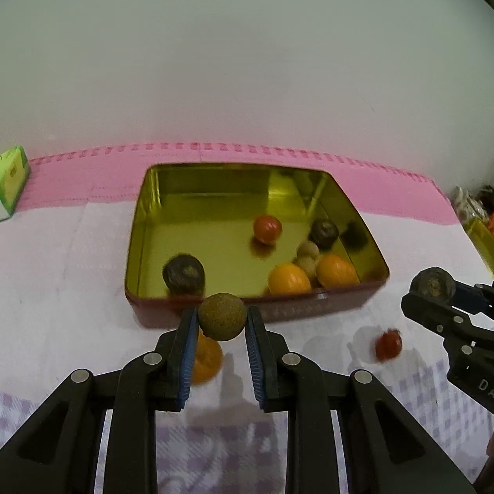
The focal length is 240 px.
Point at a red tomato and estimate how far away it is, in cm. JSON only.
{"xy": [268, 227], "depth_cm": 24.2}
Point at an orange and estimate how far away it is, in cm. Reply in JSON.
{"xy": [287, 278], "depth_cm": 19.5}
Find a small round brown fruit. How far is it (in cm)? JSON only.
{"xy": [222, 314], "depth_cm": 10.6}
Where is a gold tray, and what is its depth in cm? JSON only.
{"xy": [200, 209], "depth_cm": 28.6}
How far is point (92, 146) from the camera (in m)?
0.36
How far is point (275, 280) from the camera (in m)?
0.20
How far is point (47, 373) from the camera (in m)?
0.15
